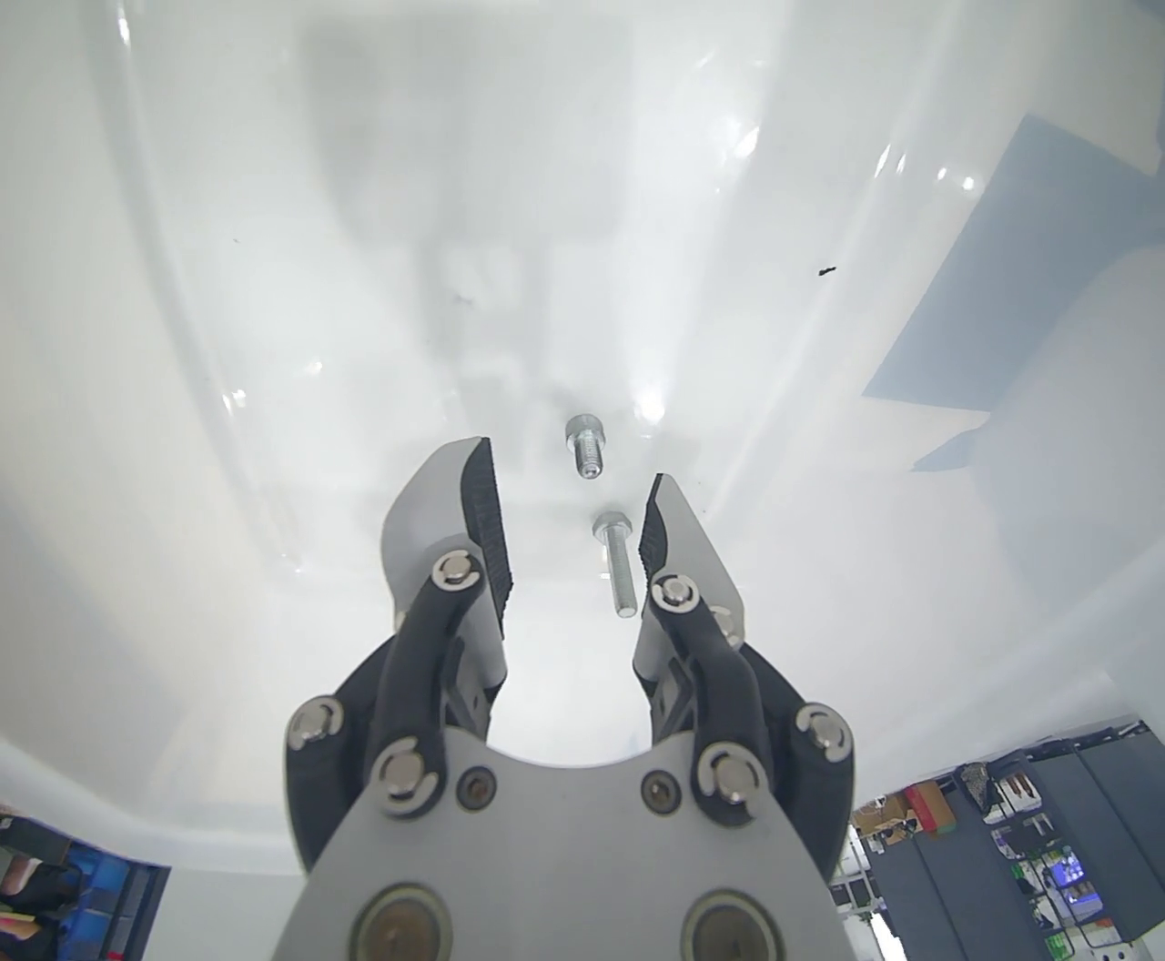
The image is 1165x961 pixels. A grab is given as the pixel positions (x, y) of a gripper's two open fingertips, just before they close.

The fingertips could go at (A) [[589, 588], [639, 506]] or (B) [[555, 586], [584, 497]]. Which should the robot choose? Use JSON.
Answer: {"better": "A", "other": "misses"}

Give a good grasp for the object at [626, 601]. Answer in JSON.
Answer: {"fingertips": [[578, 545], [655, 550]]}

